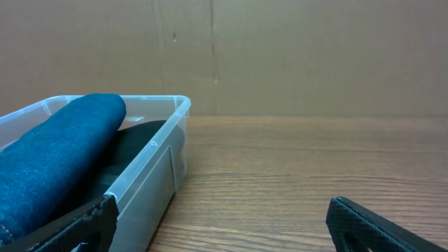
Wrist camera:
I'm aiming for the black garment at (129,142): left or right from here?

left

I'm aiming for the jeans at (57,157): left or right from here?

left

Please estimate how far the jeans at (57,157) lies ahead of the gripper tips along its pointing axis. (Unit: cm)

11.3

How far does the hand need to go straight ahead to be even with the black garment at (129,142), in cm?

21.6

